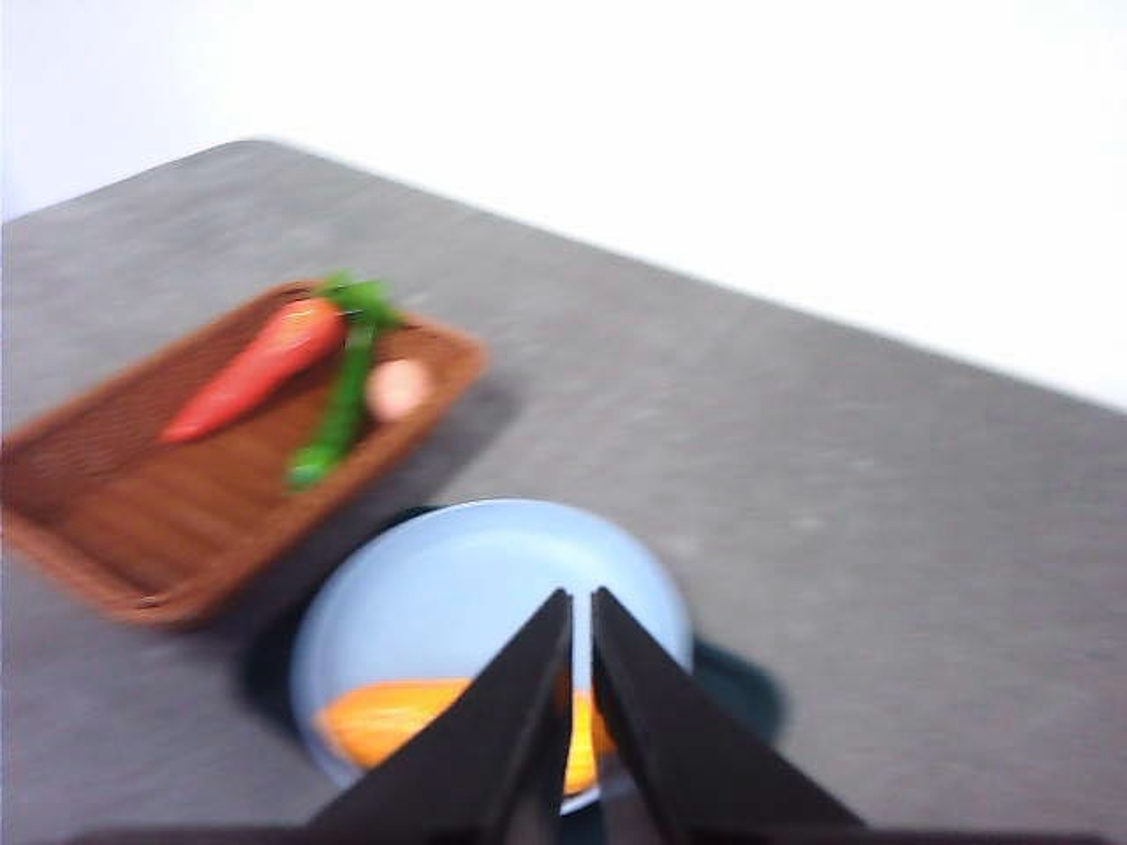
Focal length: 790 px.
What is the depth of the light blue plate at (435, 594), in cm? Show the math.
True size ≈ 21.0 cm
Opposite edges: (291, 682), (652, 558)
Apparent size = sqrt((652 - 291)^2 + (682 - 558)^2) = 382 px
Depth = focal length * true size / apparent size = 790 * 21.0 / 382 = 43.4 cm
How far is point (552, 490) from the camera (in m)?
0.554
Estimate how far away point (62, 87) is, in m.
0.897
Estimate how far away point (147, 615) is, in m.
0.369
